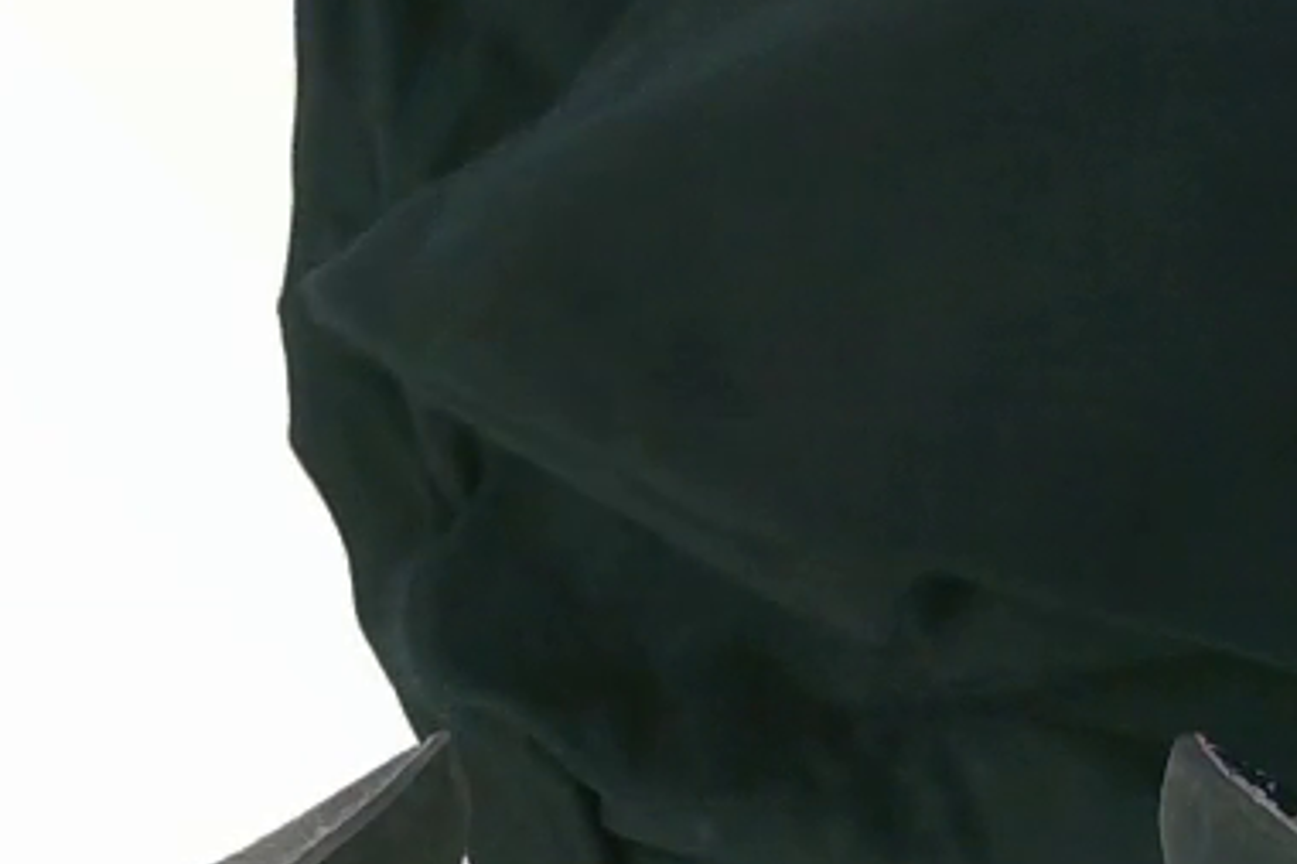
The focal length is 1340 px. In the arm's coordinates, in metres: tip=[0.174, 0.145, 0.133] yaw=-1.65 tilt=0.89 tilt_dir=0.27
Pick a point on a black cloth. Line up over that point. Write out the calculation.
Black cloth: pixel (974, 281)
Where the gripper would land: (1033, 681)
Error right in the picture ≈ 0.002 m
Error up in the picture ≈ 0.064 m
Picture right, in the arm's axes = (cos(yaw), sin(yaw)) = (cos(-1.65), sin(-1.65)) = (-0.079, -0.997)
Picture up, in the arm's axes = (-sin(yaw), cos(yaw)) = (0.997, -0.079)
Move = error right * picture right + error up * picture up = 0.002 * (-0.079, -0.997) + 0.064 * (0.997, -0.079) = (0.064, -0.007) m
Goal = tip + move = (0.174, 0.145) + (0.064, -0.007) = (0.238, 0.138) m
Length of the move = sqrt(0.064^2 + (-0.007)^2) = 0.064 m
Lined up before moving (within 0.02 m)? 0.064 >= 0.02, so no
